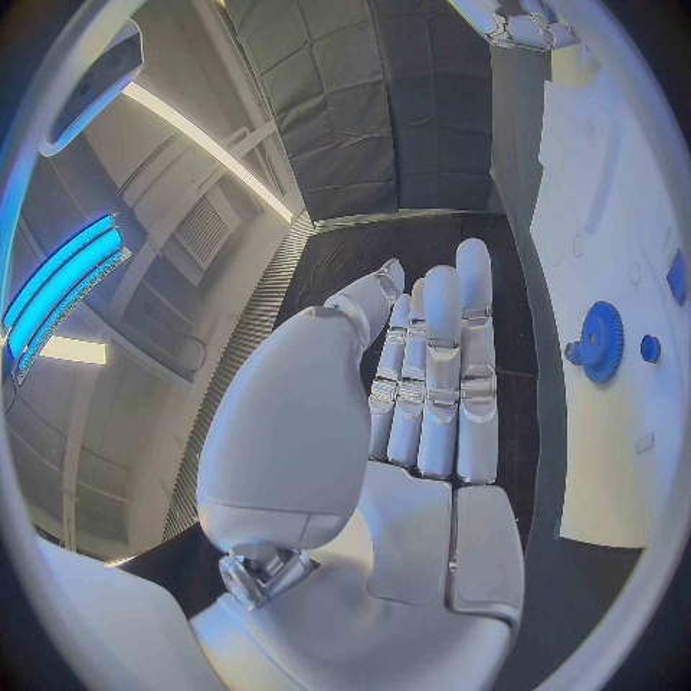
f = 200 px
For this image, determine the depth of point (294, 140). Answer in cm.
89.0
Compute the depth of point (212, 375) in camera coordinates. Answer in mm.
1112
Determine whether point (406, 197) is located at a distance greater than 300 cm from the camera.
No.
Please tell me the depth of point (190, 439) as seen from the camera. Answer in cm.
95.1
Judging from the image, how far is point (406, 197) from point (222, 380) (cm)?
146.4
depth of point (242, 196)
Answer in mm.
1602
